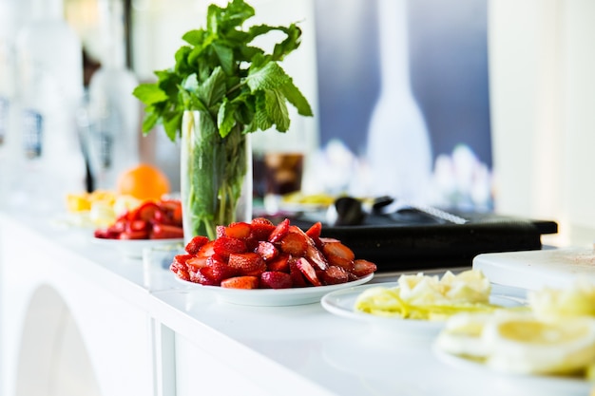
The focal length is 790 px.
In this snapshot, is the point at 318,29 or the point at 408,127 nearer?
the point at 408,127

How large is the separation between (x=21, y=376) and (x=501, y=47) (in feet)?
6.58

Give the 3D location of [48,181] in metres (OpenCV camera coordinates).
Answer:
(-0.96, -0.06, 3.04)

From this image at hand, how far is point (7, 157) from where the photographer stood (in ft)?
9.87

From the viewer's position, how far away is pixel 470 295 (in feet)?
2.29

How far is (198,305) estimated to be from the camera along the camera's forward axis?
0.93 meters

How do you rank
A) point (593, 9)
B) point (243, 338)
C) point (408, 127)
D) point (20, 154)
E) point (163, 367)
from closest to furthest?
point (243, 338), point (163, 367), point (593, 9), point (20, 154), point (408, 127)

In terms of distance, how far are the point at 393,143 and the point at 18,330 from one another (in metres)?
2.26

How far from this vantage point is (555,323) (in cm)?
54

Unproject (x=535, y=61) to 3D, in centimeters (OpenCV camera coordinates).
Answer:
(83, -48, 276)

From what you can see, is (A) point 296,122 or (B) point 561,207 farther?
(A) point 296,122

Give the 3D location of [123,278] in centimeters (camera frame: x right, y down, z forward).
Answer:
(-26, 12, 116)

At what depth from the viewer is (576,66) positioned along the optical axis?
2588 millimetres

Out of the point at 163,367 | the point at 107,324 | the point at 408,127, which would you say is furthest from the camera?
the point at 408,127

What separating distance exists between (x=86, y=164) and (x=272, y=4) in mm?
1836

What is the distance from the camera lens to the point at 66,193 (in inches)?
119

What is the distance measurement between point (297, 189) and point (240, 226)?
95.2 inches

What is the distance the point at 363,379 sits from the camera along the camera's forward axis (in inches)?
24.0

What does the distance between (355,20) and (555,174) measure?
1844mm

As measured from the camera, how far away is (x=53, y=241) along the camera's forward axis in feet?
5.54

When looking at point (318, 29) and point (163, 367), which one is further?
point (318, 29)

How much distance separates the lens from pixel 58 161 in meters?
3.06

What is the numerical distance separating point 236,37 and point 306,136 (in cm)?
348
